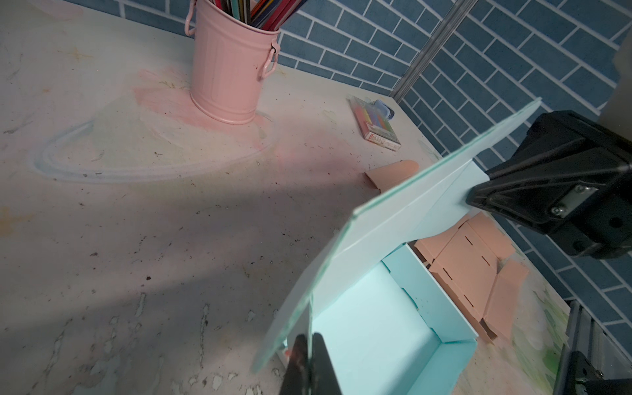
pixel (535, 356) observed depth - 354 mm
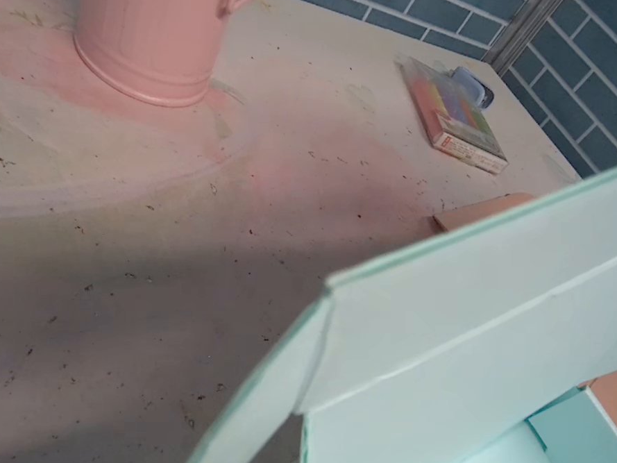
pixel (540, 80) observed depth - 839 mm
